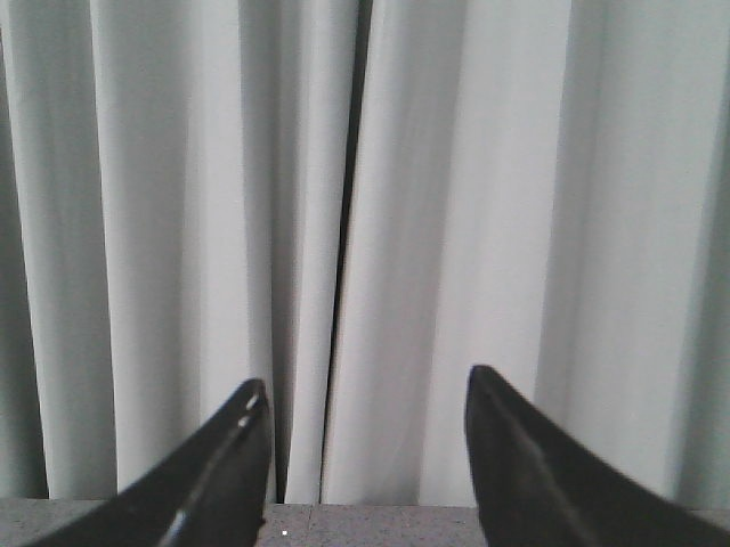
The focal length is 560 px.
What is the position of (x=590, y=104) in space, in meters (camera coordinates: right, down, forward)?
(0.239, -0.163, 0.590)

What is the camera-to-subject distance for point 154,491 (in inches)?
2.87

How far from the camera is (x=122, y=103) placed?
57.3 centimetres

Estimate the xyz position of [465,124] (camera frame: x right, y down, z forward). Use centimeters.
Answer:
(11.2, -14.6, 60.4)

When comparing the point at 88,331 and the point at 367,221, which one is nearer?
the point at 367,221

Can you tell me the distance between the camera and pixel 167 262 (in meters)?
0.637

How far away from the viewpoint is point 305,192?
592 millimetres

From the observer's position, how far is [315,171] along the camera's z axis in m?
0.578

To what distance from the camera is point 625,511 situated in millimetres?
64

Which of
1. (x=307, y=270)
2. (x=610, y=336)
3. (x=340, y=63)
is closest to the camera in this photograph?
(x=340, y=63)

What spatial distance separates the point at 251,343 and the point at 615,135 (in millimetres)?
451

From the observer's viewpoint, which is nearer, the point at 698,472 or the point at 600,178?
the point at 600,178

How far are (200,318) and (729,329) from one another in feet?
1.974

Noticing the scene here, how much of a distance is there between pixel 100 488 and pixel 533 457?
753mm

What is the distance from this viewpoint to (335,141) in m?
0.576

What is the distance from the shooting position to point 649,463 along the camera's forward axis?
66.2cm

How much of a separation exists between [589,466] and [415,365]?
0.600 m

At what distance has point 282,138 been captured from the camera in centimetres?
60.2

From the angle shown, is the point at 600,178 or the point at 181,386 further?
the point at 181,386

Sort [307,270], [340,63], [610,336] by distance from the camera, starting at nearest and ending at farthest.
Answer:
[340,63]
[307,270]
[610,336]

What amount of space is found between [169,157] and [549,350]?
0.472 m

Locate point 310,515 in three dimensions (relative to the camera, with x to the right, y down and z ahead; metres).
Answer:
(-0.057, 0.289, 0.640)

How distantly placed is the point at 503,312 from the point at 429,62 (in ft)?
0.923
